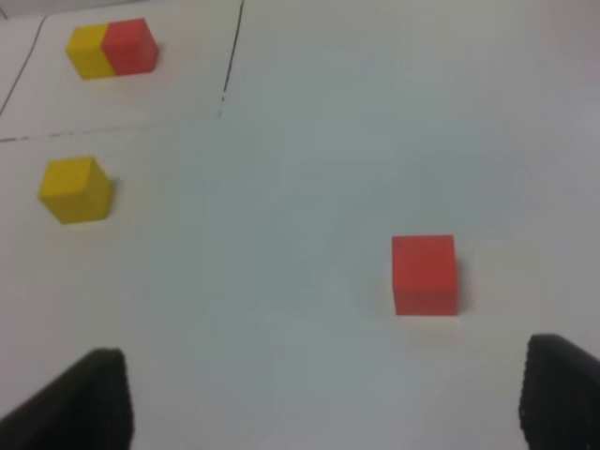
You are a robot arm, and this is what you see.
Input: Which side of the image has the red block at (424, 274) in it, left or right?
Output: Right.
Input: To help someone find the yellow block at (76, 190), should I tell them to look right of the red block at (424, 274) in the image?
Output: No.
